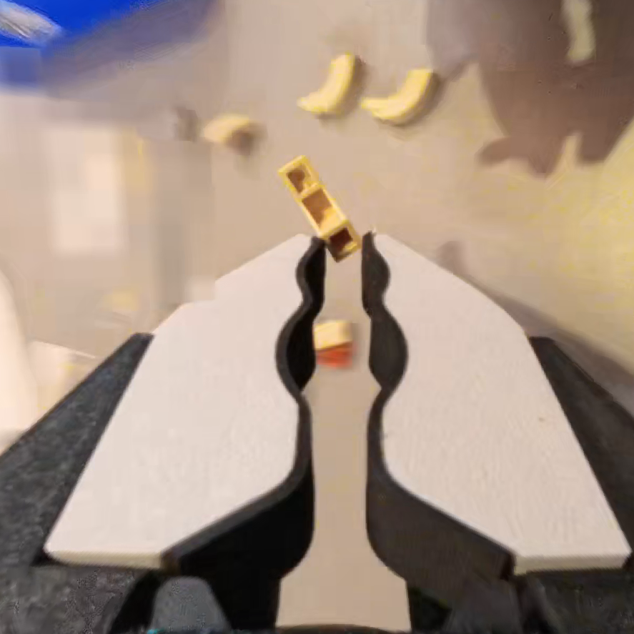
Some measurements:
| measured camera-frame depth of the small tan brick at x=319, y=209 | 139 mm. |
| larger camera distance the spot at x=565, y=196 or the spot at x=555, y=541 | The spot at x=565, y=196. |
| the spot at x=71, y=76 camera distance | 350 mm. |
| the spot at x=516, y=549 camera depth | 63 mm. |
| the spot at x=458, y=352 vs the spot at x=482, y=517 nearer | The spot at x=482, y=517. |
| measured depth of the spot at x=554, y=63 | 160 mm. |
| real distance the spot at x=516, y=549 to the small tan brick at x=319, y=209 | 94 mm. |
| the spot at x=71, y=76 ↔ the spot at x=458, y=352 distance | 346 mm. |
